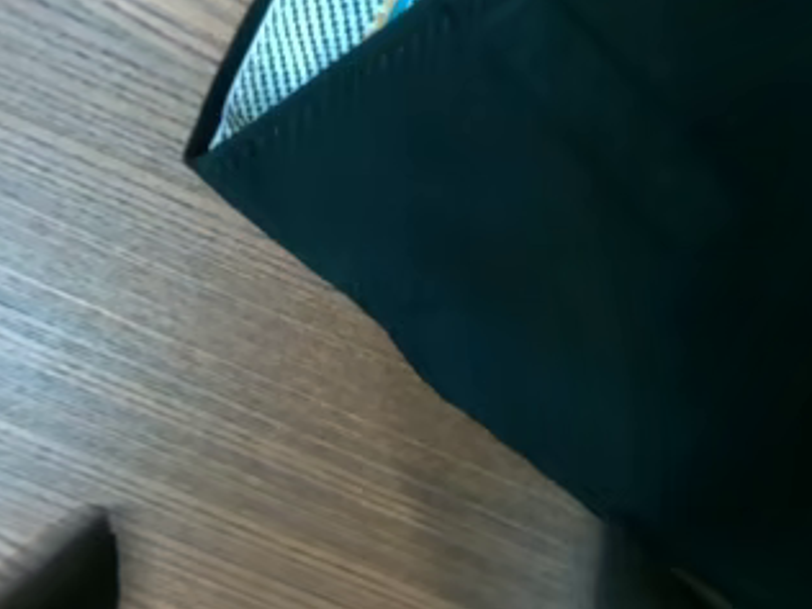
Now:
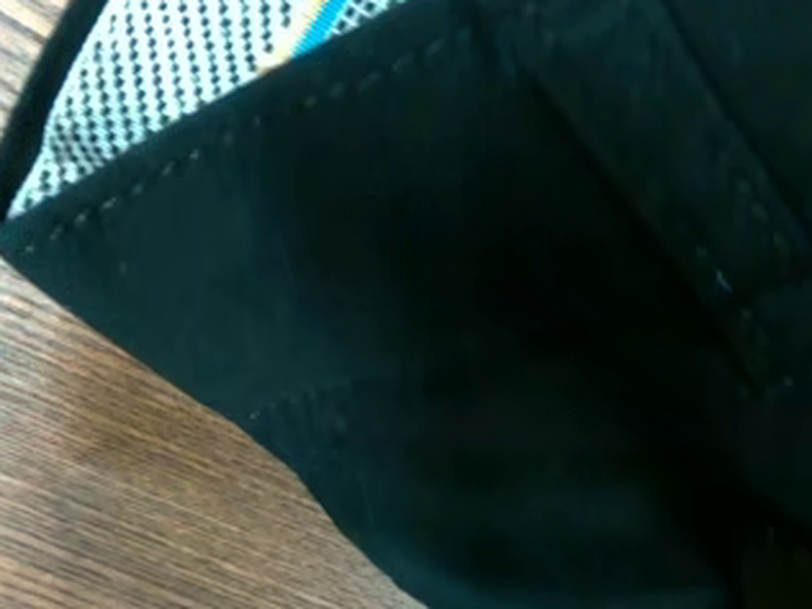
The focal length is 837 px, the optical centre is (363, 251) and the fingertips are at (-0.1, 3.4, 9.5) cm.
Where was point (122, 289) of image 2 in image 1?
[268, 195]
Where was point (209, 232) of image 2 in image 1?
[316, 158]
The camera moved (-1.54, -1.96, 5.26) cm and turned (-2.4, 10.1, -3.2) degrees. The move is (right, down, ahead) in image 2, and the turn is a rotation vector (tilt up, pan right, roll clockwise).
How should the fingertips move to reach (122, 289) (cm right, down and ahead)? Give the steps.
Match in image 1: (268, 195)
Lens distortion: small
Corrected for the turn = (268, 195) rotated by (2.4, -10.1, 3.2) degrees = (118, 147)
Disparity in y = 147 - 289 = -142 px
Pixels from centre = 147 - 251 = -104 px
Depth = (focal length * move down - pixels from centre * move ahead) / disparity = (837 * (-1.96) - (-104) * 5.26) / (-142) = (-1640.52 - (-547.04)) / (-142) = -1093.48 / (-142) = 7.7 cm
Right of the camera = (x - centre x) * depth / focal length = (122 - 363) * 7.7 / 837 = -2.2 cm
Down from the camera = (y - centre y) * depth / focal length = (289 - 251) * 7.7 / 837 = 0.3 cm
Offset = (right, down, depth) - fingertips = (-2.2, 0.3, 7.7) - (-0.1, 3.4, 9.5) = (-2.1, -3.1, -1.8) cm
Between the fingers? no
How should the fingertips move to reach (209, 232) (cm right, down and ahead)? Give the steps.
Match in image 1: (316, 158)
Lens distortion: small
Corrected for the turn = (316, 158) rotated by (2.4, -10.1, 3.2) degrees = (171, 113)
Disparity in y = 113 - 232 = -119 px
Pixels from centre = 113 - 251 = -138 px
Depth = (focal length * move down - pixels from centre * move ahead) / disparity = (837 * (-1.96) - (-138) * 5.26) / (-119) = (-1640.52 - (-725.88)) / (-119) = -914.64 / (-119) = 7.7 cm
Right of the camera = (x - centre x) * depth / focal length = (209 - 363) * 7.7 / 837 = -1.4 cm
Down from the camera = (y - centre y) * depth / focal length = (232 - 251) * 7.7 / 837 = -0.2 cm
Offset = (right, down, depth) - fingertips = (-1.4, -0.2, 7.7) - (-0.1, 3.4, 9.5) = (-1.3, -3.6, -1.8) cm
Between the fingers? no
